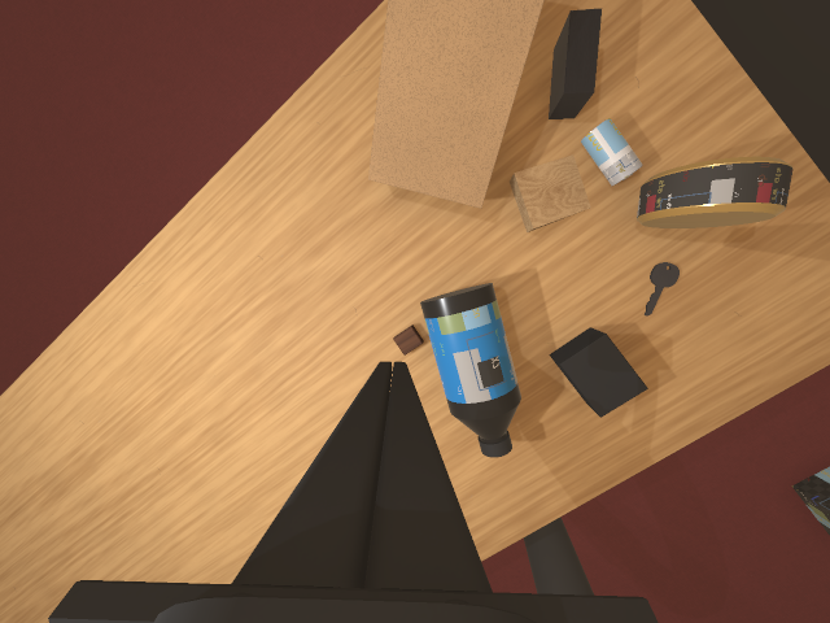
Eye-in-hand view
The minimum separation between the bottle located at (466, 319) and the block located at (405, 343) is 1.7 centimeters.
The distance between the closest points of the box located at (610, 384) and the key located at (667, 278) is 4.6 centimeters.
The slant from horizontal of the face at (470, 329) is 8 degrees.
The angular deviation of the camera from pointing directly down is 10 degrees.
